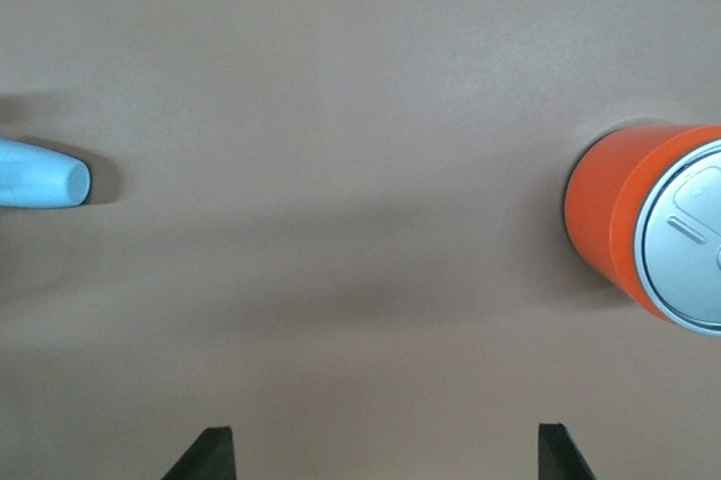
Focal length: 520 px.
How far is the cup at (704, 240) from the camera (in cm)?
42.5
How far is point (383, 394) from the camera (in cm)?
66.5
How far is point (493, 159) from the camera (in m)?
0.595
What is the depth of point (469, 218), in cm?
61.1
